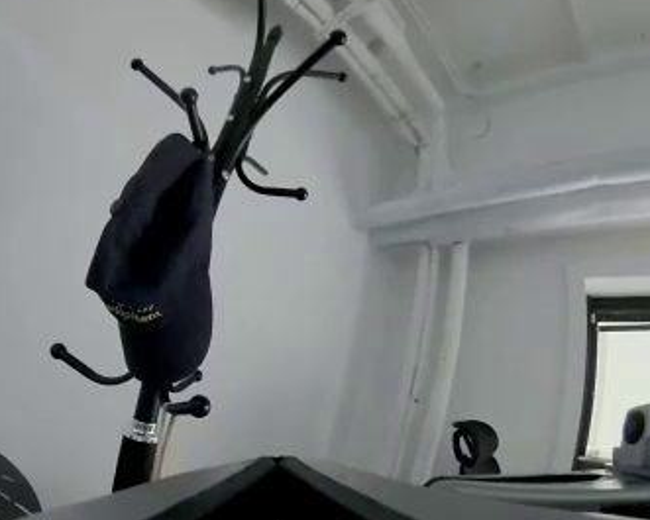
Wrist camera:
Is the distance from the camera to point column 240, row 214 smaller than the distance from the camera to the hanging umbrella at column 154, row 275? no
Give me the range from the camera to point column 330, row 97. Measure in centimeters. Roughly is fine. 179 cm
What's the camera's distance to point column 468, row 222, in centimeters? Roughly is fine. 154 cm
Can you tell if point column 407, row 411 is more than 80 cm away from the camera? yes
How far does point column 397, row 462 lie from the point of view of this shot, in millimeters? 1255 mm
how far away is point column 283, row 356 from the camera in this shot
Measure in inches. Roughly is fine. 49 in
